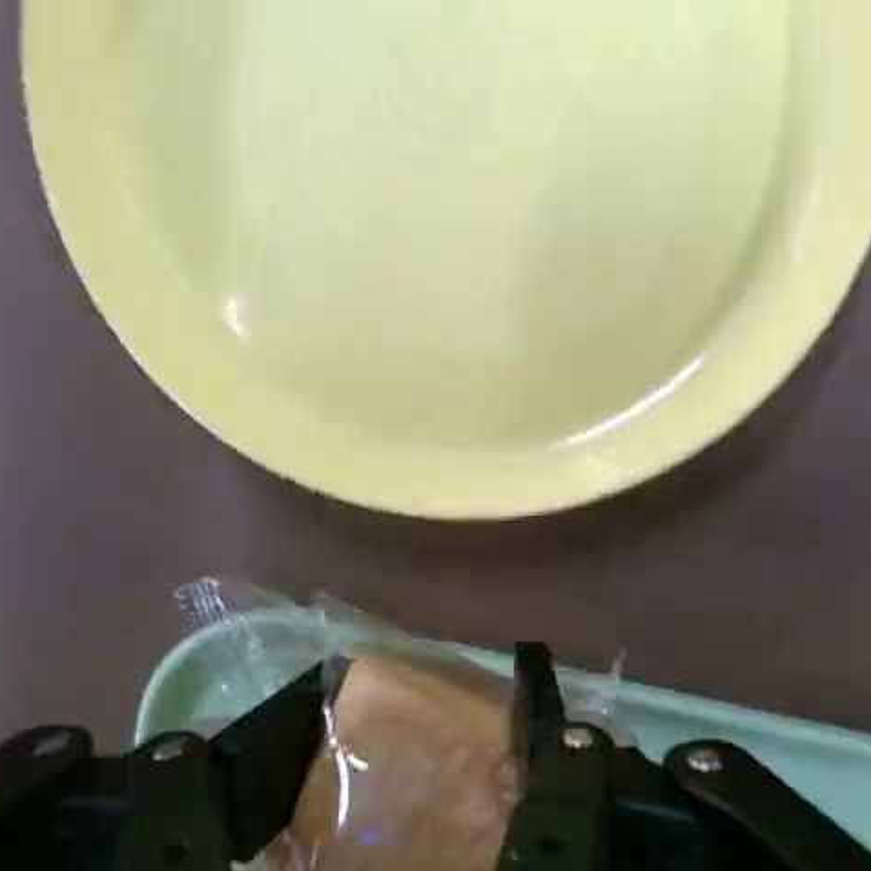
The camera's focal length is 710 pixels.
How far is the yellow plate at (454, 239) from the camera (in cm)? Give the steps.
Physical size ≈ 17.4 cm
Edges: (71, 260), (862, 260)
Apparent size = 862 - 71 = 791 px
Depth = focal length × physical size / apparent size = 710 × 17.4 / 791 = 15.6 cm
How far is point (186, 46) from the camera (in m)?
0.16
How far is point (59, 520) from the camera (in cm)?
18.2
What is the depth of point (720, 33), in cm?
16.0
